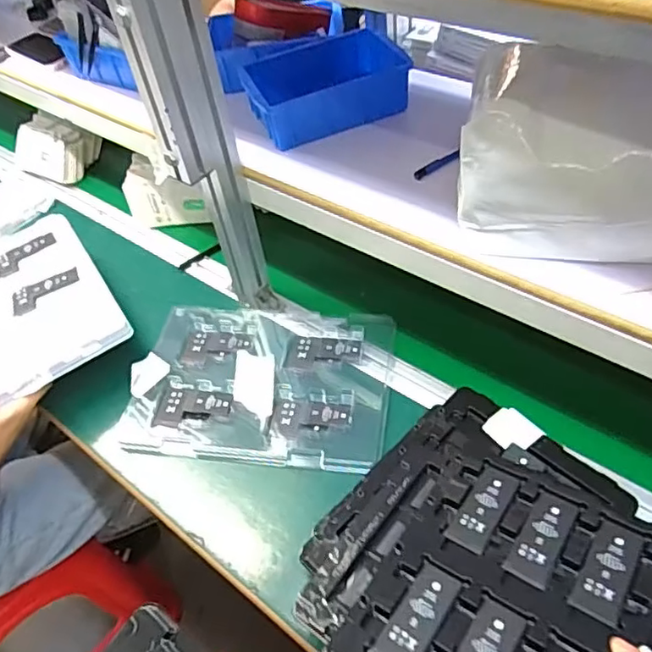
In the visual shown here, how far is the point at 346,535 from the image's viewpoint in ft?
1.914

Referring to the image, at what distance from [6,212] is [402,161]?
2.494 feet

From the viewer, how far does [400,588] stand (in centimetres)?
51.0

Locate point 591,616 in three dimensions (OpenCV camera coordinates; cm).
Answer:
(21.7, 23.7, 47.7)

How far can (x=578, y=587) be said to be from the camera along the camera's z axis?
1.634 feet

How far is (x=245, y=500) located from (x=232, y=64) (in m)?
0.577

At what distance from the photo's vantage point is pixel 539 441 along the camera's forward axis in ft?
2.089

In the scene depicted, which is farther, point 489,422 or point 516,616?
point 489,422

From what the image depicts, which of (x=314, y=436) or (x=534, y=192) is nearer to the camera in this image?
(x=534, y=192)

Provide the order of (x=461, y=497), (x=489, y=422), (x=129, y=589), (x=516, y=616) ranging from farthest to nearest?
(x=129, y=589)
(x=489, y=422)
(x=461, y=497)
(x=516, y=616)

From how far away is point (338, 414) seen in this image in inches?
28.50

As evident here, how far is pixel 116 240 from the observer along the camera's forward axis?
1.051 m

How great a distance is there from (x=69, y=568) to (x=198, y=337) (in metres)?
0.540

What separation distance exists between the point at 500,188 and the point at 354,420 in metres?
0.333

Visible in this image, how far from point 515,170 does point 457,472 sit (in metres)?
0.303

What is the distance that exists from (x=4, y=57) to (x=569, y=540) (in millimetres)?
1110

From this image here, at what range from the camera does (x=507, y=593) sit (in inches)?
19.61

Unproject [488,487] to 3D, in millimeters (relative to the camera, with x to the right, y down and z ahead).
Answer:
(162, 161, 582)

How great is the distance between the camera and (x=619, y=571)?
50.3 cm

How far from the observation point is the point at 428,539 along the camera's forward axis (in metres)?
0.543

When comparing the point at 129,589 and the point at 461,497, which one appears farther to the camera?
the point at 129,589

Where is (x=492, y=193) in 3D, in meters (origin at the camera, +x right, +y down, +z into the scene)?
(0.147, -0.117, 0.518)

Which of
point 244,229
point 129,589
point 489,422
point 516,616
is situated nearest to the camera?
point 516,616
